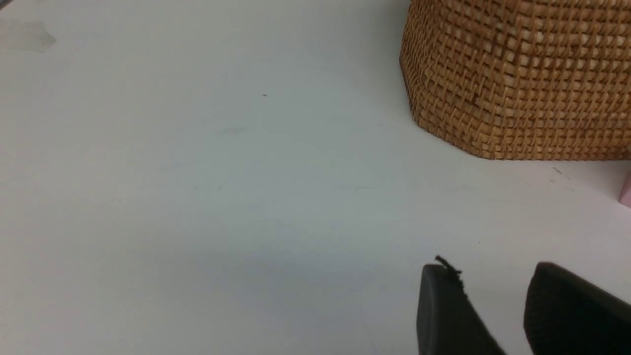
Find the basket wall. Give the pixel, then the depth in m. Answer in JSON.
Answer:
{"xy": [518, 79], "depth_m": 0.275}

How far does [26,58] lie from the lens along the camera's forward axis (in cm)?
37.7

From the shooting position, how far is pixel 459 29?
0.282 m

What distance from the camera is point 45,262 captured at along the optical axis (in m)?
0.237

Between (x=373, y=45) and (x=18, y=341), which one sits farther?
(x=373, y=45)

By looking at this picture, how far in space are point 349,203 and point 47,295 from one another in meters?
0.171

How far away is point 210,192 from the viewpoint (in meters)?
0.281

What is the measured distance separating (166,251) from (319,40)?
10.55 inches

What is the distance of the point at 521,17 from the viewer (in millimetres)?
252

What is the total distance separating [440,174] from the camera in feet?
1.006

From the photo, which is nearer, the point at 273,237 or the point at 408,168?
the point at 273,237

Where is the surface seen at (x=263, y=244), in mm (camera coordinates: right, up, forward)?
(-31, -35, 255)

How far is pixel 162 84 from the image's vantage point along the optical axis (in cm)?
36.2

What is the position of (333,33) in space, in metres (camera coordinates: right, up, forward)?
(0.015, 0.149, 0.444)

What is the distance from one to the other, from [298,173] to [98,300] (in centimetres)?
13.8

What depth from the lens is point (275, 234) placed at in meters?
0.260

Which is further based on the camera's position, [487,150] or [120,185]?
[487,150]

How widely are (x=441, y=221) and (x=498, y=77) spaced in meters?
0.096
